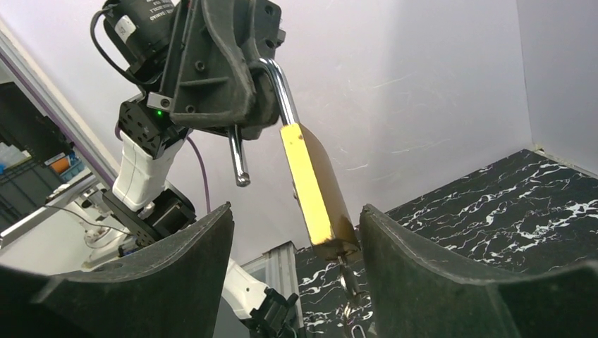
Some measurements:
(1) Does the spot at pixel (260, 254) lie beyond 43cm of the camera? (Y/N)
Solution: Y
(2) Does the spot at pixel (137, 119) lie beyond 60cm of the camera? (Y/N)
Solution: N
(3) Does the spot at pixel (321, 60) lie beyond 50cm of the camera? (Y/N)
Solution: Y
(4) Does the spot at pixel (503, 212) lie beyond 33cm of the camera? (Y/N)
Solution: Y
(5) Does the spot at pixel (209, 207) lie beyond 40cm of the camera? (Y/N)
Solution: Y
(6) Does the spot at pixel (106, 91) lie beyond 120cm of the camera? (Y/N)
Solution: N
